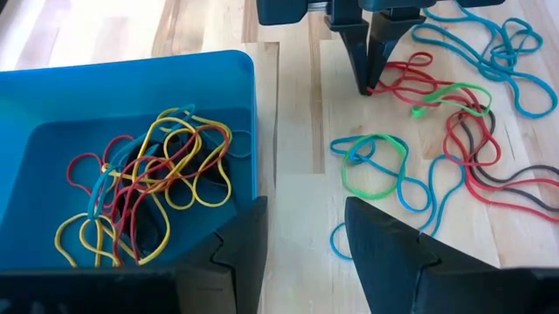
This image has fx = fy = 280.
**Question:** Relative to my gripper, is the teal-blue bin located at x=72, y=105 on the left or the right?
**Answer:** Left for the teal-blue bin located at x=72, y=105.

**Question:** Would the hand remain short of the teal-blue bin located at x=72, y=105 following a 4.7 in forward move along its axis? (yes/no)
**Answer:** yes

